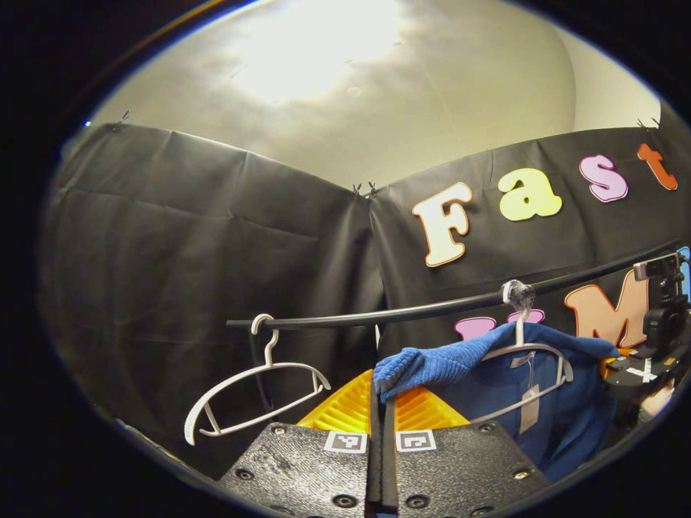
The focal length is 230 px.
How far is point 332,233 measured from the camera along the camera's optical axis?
90.4cm

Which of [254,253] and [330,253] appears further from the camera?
[330,253]

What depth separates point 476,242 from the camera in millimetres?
687

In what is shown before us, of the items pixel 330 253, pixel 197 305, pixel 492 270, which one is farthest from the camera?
pixel 330 253

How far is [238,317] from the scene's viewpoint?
541 mm

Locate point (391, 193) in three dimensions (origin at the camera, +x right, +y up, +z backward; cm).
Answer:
(21.1, 35.0, -102.6)

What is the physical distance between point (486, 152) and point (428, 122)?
69.2cm

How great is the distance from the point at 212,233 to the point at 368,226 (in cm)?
72.3

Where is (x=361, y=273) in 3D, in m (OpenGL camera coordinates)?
(0.067, -0.067, -0.959)

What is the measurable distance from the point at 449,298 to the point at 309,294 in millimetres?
475

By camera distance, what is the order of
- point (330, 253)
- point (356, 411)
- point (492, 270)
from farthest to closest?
point (330, 253) > point (492, 270) > point (356, 411)

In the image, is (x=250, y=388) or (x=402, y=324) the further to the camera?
(x=402, y=324)

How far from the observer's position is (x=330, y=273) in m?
0.833

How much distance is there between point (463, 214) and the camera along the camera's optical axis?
0.739 metres

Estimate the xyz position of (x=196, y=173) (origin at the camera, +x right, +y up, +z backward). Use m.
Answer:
(-0.451, 0.275, -0.527)

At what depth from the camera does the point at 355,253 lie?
0.964 m

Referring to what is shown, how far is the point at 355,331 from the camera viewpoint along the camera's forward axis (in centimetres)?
85.0

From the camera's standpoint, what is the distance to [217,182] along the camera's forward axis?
0.582 meters

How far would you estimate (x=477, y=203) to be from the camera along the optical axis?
0.703m

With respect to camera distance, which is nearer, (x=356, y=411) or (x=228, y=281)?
(x=356, y=411)

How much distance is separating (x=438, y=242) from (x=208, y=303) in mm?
780

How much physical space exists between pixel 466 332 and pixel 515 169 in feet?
2.242

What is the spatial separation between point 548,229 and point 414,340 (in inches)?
26.22
